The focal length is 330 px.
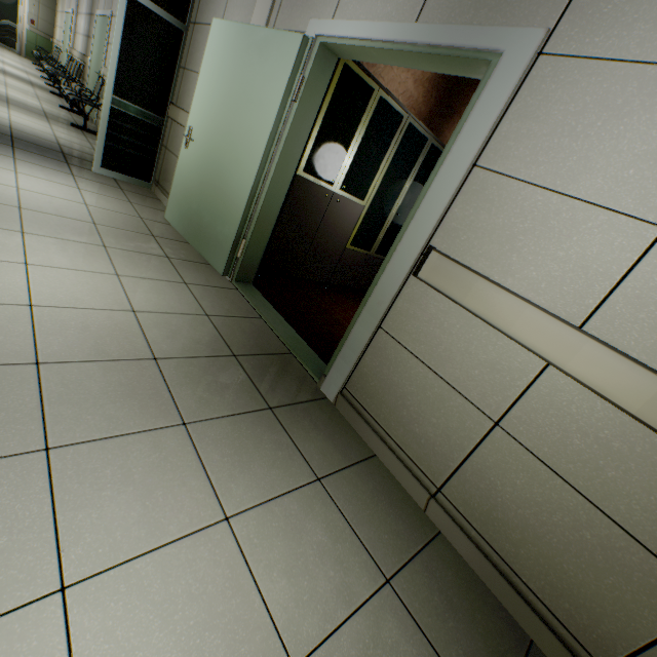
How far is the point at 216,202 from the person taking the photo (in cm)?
322

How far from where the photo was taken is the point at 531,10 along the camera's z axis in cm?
149

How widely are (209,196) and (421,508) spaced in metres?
3.22

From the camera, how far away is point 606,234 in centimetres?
129

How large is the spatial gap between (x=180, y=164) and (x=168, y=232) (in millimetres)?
760

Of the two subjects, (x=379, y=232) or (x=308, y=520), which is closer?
(x=308, y=520)

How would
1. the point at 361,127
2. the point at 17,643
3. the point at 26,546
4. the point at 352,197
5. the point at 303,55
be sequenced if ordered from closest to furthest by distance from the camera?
the point at 17,643 < the point at 26,546 < the point at 303,55 < the point at 361,127 < the point at 352,197

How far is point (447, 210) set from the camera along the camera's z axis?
5.70 feet

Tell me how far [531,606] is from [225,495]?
4.61ft

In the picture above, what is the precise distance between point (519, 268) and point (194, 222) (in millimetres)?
3158

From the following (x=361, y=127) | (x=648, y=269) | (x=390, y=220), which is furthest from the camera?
(x=390, y=220)

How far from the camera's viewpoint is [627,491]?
1226 mm

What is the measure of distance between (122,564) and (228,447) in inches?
23.3

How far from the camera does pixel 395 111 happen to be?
348 centimetres

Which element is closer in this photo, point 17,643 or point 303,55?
point 17,643

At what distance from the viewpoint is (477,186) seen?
1630mm

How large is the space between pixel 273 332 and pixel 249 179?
1365 mm

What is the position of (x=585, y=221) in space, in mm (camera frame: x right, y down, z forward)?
(1043, -435, 1332)

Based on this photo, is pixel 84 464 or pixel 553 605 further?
pixel 553 605

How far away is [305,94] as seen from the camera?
260 centimetres

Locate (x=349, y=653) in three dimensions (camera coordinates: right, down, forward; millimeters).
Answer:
(69, 1069, 1081)

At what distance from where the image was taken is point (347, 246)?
166 inches

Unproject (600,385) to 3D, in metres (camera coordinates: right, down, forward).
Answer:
(1.03, 0.22, 1.25)
